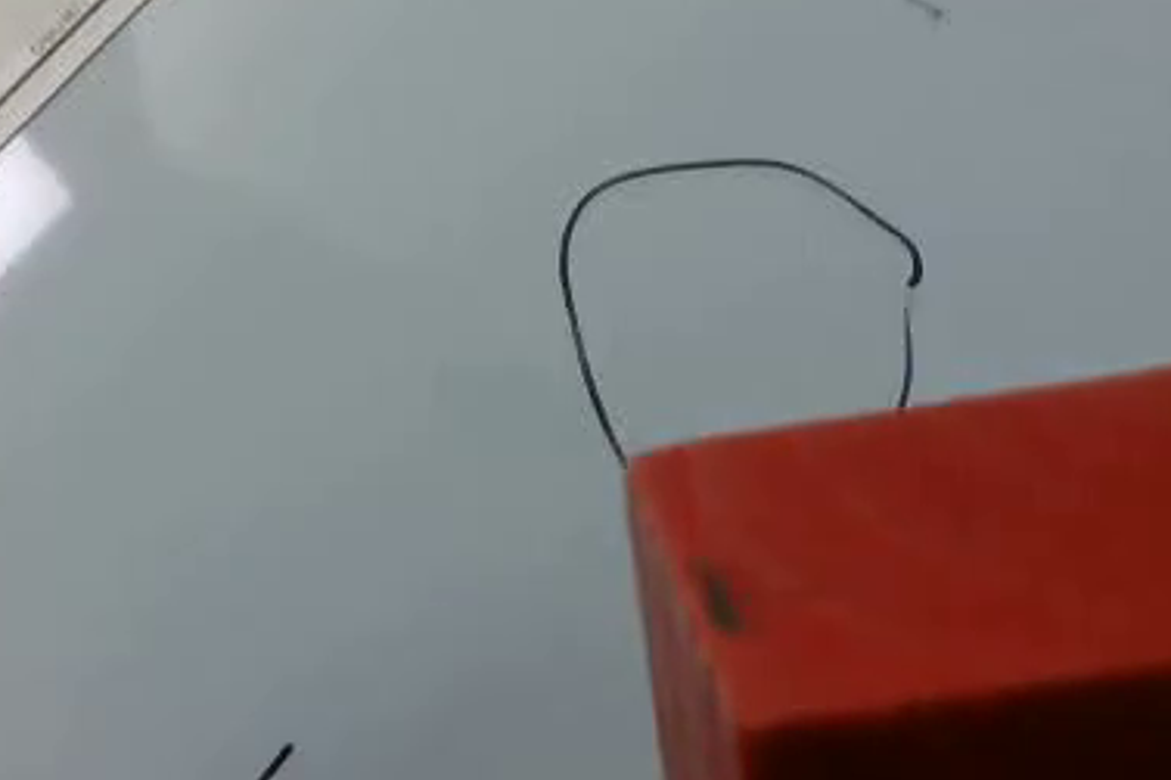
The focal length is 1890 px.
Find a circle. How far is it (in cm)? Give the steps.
Pixel: (731, 306)
Endpoints: (568, 330), (921, 254)
Size in the image = √((921 - 568)² + (330 - 254)²) = 361 px
Physical size ≈ 9.2 cm
Depth = focal length × physical size / size in the image = 1890 × 9.2 / 361 = 48.2 cm
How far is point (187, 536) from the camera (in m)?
0.462
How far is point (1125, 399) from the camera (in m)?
0.107
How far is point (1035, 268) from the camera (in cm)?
48.1
